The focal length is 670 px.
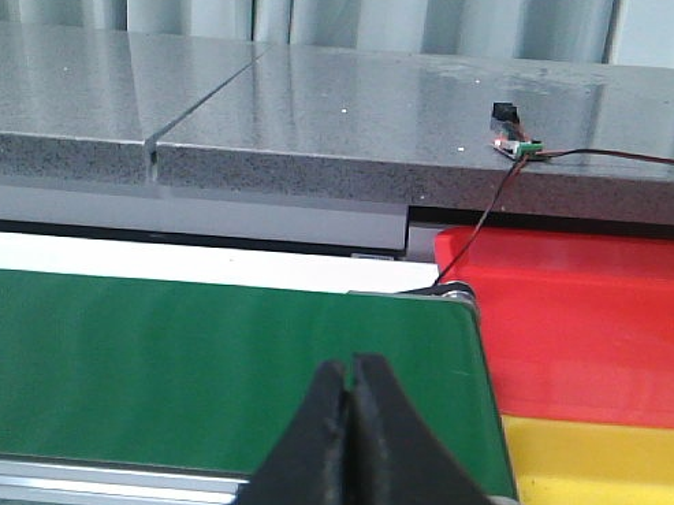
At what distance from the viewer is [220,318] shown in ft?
1.211

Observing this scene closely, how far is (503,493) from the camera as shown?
0.266 metres

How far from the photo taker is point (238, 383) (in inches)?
12.58

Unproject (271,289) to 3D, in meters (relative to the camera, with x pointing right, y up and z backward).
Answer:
(-0.039, -0.022, -0.398)

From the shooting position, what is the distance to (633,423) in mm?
363

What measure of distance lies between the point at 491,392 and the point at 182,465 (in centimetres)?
14.4

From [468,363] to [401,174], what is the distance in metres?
0.247

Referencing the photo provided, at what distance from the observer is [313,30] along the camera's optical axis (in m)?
1.152

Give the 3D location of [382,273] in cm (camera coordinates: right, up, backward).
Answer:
(3.9, -1.8, -57.9)

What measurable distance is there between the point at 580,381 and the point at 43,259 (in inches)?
17.19

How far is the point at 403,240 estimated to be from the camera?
0.603 metres

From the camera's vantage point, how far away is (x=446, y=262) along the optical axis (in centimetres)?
54.4

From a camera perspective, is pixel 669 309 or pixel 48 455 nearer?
pixel 48 455

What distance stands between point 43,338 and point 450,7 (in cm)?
99.9

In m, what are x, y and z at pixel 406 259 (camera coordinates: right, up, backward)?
(0.064, -0.006, -0.613)

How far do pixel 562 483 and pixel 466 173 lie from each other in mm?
265

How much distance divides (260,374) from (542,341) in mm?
248

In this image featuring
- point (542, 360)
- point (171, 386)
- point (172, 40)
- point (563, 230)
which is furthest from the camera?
point (172, 40)

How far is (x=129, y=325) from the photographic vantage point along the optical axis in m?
0.360

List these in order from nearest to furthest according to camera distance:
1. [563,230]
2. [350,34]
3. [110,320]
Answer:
1. [110,320]
2. [563,230]
3. [350,34]

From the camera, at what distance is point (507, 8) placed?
1.126 meters

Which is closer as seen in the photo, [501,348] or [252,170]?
[501,348]

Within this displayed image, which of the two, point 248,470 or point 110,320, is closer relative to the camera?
point 248,470
